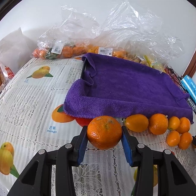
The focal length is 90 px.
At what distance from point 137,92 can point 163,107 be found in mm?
84

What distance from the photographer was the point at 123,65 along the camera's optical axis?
0.298 metres

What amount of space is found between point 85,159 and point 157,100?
226 mm

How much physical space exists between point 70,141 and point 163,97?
28.1 cm

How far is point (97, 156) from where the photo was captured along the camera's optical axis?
11.3cm

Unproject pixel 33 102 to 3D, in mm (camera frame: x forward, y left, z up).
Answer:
(156, 131, -8)

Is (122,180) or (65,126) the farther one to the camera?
(65,126)

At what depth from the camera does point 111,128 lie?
0.092 m

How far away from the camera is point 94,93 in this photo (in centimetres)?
19.3

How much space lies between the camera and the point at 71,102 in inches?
5.71

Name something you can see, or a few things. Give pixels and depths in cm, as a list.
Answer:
- large mandarin [104,132]: 9.0 cm
- purple towel [128,89]: 22.7 cm

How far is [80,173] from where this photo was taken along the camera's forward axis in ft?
0.298

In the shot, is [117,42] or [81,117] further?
[117,42]

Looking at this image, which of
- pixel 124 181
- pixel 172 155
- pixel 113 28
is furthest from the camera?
pixel 113 28

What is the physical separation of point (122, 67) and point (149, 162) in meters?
0.298

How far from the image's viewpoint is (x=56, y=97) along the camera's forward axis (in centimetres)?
17.6

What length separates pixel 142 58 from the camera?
0.352 metres

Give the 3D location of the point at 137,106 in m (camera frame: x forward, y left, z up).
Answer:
(0.146, -0.066, -0.014)
